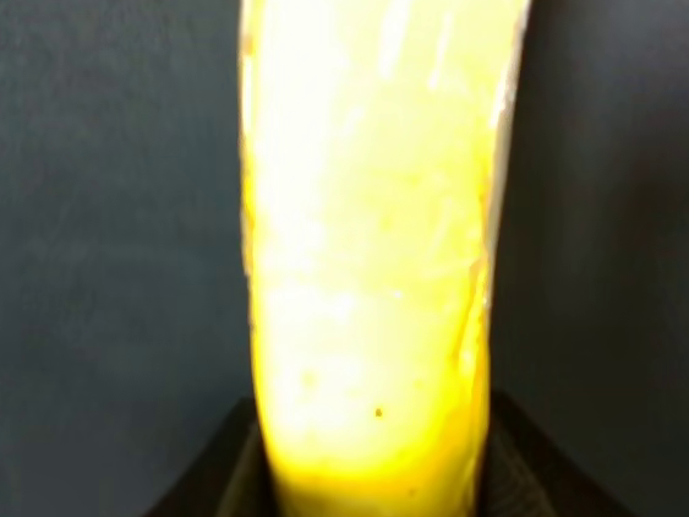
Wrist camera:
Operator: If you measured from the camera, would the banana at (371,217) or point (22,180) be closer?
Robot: banana at (371,217)
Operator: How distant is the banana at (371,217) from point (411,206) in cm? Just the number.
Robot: 0.5
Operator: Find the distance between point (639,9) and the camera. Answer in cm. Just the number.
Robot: 15.4
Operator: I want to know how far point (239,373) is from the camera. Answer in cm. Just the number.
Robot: 17.8
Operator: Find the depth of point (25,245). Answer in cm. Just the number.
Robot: 16.4
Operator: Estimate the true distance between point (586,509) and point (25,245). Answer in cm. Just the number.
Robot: 12.8
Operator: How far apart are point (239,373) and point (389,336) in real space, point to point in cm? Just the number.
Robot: 9.1
